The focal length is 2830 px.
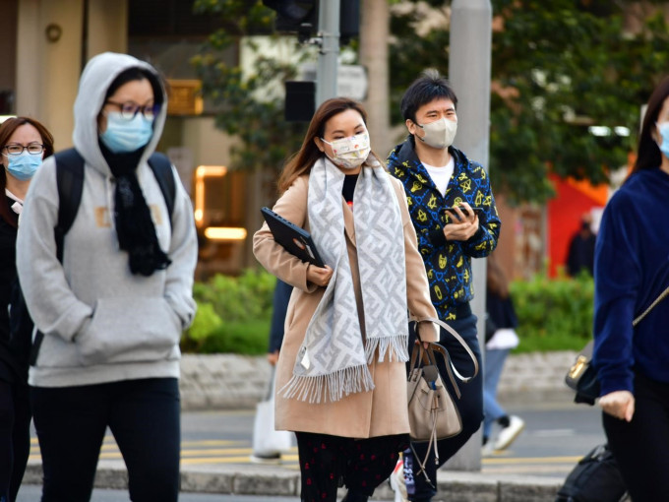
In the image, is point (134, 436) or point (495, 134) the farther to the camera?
point (495, 134)

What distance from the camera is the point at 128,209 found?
27.9ft

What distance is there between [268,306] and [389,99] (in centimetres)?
311

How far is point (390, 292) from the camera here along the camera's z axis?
35.3 feet

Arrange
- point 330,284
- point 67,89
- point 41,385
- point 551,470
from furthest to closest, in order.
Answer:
point 67,89, point 551,470, point 330,284, point 41,385

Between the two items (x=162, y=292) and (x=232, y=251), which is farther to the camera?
(x=232, y=251)

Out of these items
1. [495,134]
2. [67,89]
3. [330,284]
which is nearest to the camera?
[330,284]

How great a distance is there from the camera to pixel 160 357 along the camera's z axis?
8.64 m

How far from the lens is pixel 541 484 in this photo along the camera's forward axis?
1672cm

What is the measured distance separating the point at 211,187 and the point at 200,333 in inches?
517

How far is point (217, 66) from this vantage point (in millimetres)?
36000

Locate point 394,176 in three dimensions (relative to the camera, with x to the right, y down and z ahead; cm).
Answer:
(26, -32, 1212)

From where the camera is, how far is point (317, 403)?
418 inches

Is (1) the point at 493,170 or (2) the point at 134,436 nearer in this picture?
(2) the point at 134,436

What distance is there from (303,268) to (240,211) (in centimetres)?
3272

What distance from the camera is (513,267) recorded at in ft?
180

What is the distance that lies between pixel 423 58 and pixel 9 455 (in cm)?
2478

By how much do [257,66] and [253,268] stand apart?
14.2 feet

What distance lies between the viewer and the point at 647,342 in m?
8.66

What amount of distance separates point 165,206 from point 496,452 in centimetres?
1376

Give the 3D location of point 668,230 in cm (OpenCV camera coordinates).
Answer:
(103, -6, 870)

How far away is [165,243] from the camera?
8773 mm

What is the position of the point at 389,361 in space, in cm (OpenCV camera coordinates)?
(21, 42, 1077)
